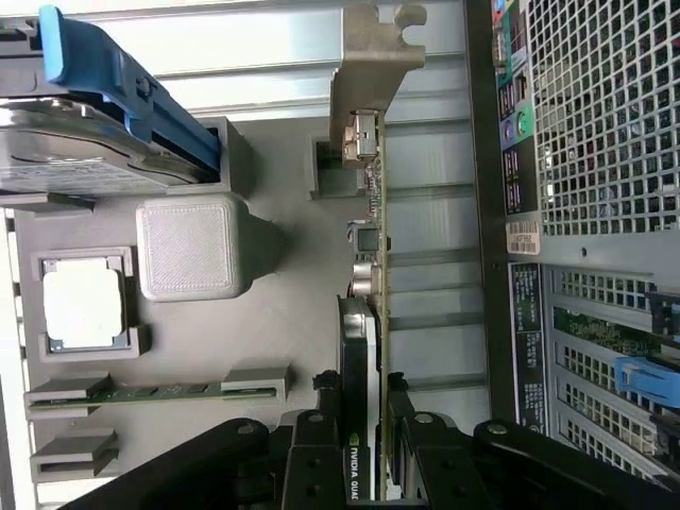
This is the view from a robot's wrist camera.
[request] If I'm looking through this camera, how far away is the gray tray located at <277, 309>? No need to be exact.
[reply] About 26cm.
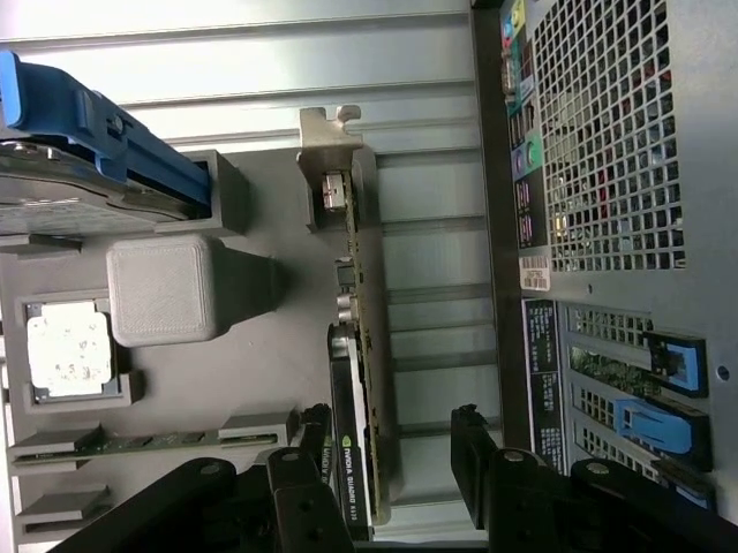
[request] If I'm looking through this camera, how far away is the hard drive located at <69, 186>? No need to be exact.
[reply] About 13cm.
